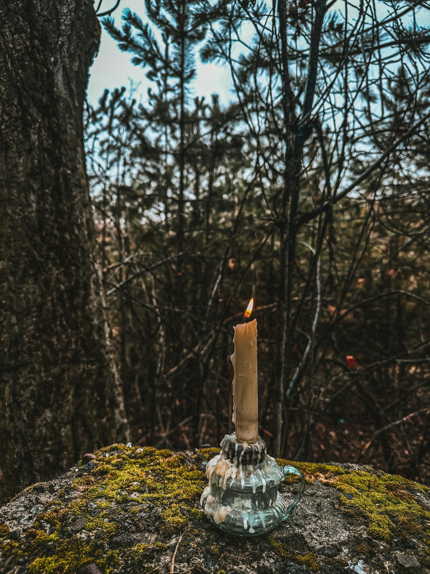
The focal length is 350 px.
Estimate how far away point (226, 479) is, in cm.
30.3
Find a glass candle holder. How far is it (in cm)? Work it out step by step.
Position in the image: (247, 489)
Edge pixels: (224, 437), (265, 532)
Span in the image = sqrt((265 - 224)^2 + (532 - 437)^2) = 103 px
Real span: about 9.1 cm
Depth = focal length * real span / span in the image = 350 * 9.1 / 103 = 30.9 cm
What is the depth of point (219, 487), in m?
0.309
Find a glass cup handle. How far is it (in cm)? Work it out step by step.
Position in the image: (299, 492)
Edge pixels: (288, 517), (294, 467)
Span in the image = sqrt((294 - 288)^2 + (517 - 467)^2) = 50 px
Real span: about 4.8 cm
Depth = focal length * real span / span in the image = 350 * 4.8 / 50 = 33.6 cm
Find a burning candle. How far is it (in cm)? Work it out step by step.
Position in the image: (245, 380)
Edge pixels: (245, 441), (251, 299)
Span in the image = sqrt((251 - 245)^2 + (441 - 299)^2) = 142 px
Real span: about 12.6 cm
Depth = focal length * real span / span in the image = 350 * 12.6 / 142 = 31.1 cm
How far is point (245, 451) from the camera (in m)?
0.310
